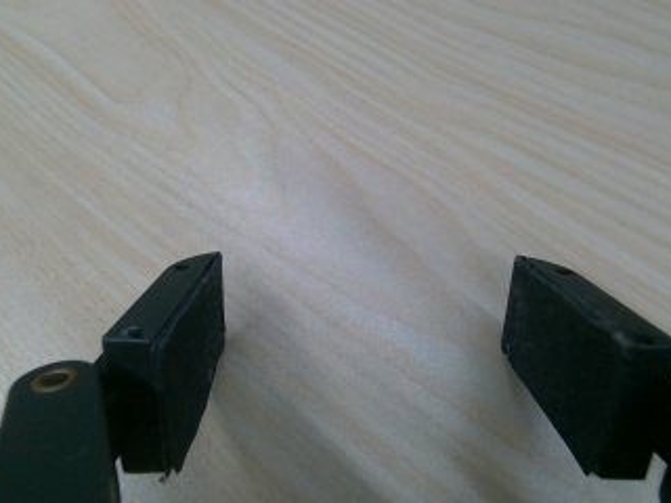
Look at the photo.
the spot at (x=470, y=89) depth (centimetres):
15.3
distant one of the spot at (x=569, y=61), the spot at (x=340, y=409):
spot at (x=569, y=61)
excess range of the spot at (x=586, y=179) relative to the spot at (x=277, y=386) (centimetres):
3.3
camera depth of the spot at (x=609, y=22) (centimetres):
17.4
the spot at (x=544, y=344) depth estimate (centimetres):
8.0
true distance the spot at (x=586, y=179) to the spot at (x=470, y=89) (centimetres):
4.7
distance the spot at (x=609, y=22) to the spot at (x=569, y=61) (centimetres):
3.2
